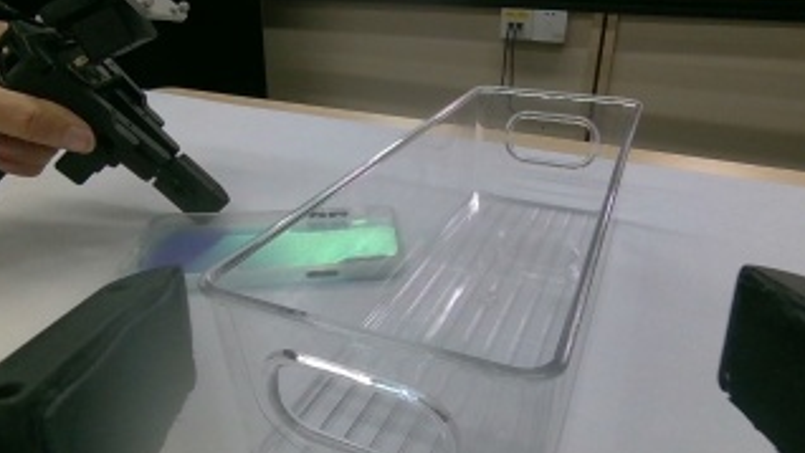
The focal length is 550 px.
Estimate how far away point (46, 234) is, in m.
0.331
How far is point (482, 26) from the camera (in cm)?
144.9
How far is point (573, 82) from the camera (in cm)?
144.3
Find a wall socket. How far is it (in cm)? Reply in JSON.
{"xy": [540, 26], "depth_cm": 139.4}
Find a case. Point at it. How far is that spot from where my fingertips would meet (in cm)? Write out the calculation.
Where the fingertips would meet: at (447, 289), depth ≈ 11.2 cm
Case: at (403, 368), depth ≈ 12.9 cm
Ahead = object depth - fingertip depth = 12.9 - 11.2 = 1.7 cm
Right of the fingertips ≈ -0.9 cm
Down from the fingertips ≈ 2.0 cm
Straight-line distance = √(ahead² + right² + down²) = √(1.7² + (-0.9)² + 2.0²) = 2.8 cm
